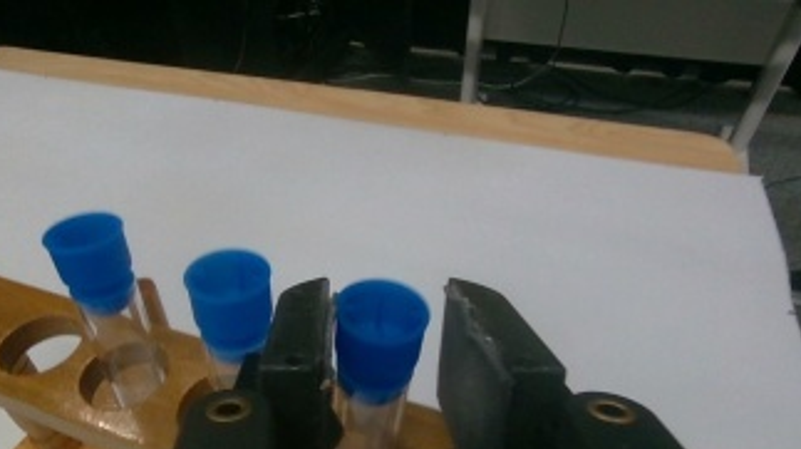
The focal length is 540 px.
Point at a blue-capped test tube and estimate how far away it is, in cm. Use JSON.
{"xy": [85, 241], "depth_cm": 11.7}
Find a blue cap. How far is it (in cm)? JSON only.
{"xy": [380, 308], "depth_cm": 8.4}
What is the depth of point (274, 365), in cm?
7.0
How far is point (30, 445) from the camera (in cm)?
20.4
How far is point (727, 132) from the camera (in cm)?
154.3
